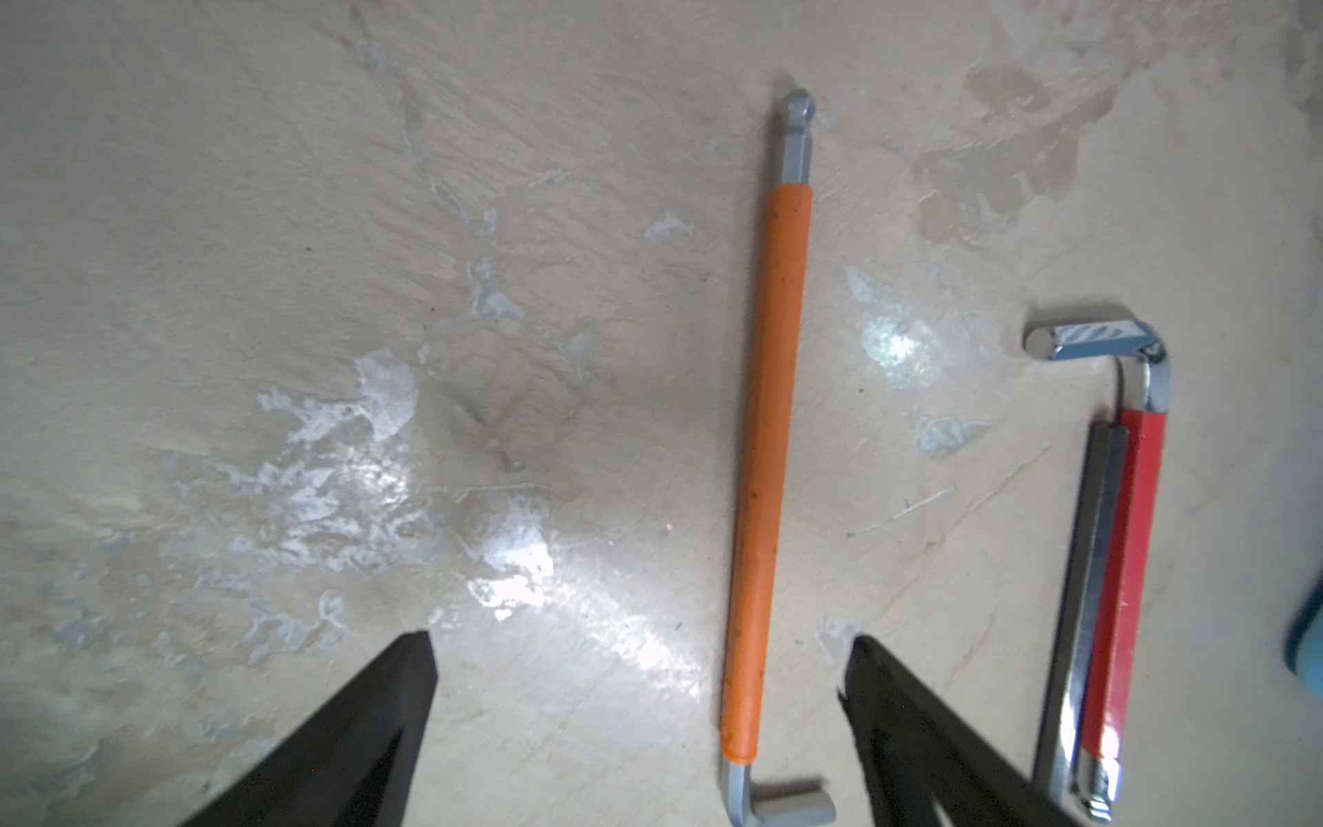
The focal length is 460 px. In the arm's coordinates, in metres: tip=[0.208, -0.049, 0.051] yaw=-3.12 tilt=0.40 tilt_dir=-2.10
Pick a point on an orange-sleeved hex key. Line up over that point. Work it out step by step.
Orange-sleeved hex key: pixel (746, 604)
Going straight down, the gripper lands at: (602, 569)
Error right in the picture ≈ 0.041 m
Error up in the picture ≈ -0.010 m
Picture right, in the arm's axes = (cos(yaw), sin(yaw)) = (cos(-3.12), sin(-3.12)) = (-1.000, -0.022)
Picture up, in the arm's axes = (-sin(yaw), cos(yaw)) = (0.022, -1.000)
Move = error right × picture right + error up × picture up = 0.041 × (-1.000, -0.022) + (-0.010) × (0.022, -1.000) = (-0.041, 0.009) m
Goal = tip + move = (0.208, -0.049) + (-0.041, 0.009) = (0.167, -0.040) m
Distance to move = √((-0.041)² + 0.009²) = 0.042 m
Lined up to begin with (within 0.02 m)? 0.042 ≥ 0.02, so no
